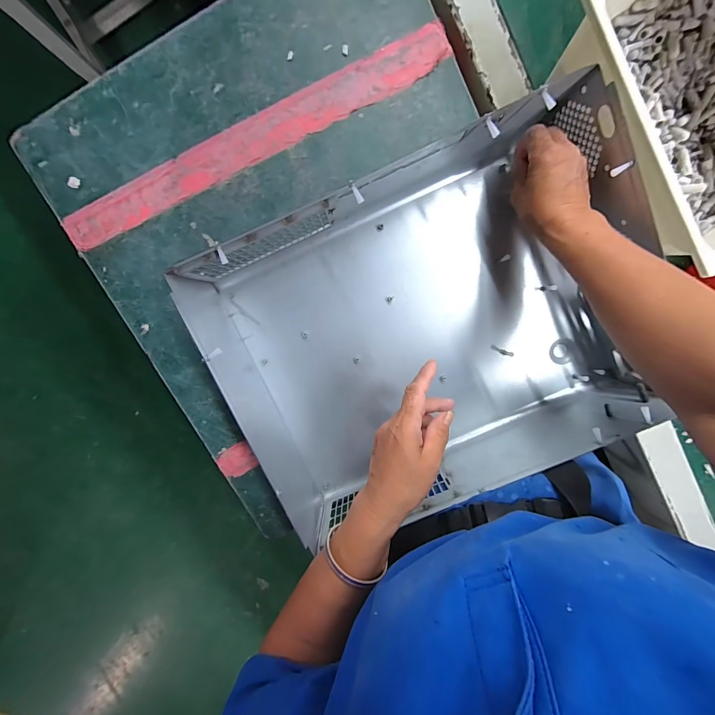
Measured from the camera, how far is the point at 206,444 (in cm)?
42.6

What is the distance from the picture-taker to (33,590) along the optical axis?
1350 mm

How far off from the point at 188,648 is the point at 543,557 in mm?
1903

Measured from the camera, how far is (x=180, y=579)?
1388 millimetres

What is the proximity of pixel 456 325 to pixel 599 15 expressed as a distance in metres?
0.29

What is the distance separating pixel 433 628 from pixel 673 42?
0.57 metres

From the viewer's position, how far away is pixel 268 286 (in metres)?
0.39

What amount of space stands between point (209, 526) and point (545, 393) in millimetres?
1451

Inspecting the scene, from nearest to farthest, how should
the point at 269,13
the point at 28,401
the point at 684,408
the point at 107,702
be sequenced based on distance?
the point at 684,408, the point at 269,13, the point at 28,401, the point at 107,702

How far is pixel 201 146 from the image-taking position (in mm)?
363

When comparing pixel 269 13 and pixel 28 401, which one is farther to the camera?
pixel 28 401

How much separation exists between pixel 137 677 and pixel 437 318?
2066mm

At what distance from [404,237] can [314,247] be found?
0.11 metres

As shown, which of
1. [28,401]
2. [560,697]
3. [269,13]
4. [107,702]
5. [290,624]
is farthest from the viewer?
[107,702]

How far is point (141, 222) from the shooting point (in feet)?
1.23

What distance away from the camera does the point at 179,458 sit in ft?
4.16

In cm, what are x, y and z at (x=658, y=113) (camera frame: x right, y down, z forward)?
(30.4, -24.6, 31.4)

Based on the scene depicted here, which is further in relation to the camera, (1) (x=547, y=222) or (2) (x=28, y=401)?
(2) (x=28, y=401)

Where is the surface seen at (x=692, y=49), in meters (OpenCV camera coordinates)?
(0.354, -0.326, 0.330)

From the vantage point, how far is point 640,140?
0.913 ft

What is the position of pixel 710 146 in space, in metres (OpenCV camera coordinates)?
(0.383, -0.230, 0.339)

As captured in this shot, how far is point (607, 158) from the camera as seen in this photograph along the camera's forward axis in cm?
28.6

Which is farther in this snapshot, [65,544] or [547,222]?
[65,544]
